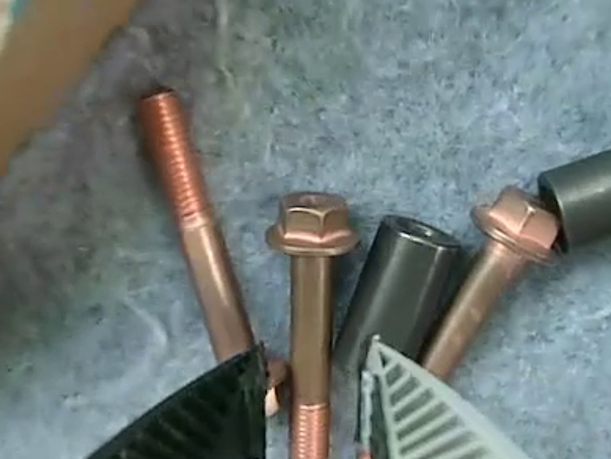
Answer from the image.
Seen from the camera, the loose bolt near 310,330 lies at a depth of 15 centimetres.
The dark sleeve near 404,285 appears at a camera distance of 14 centimetres.
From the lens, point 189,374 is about 17 centimetres away.
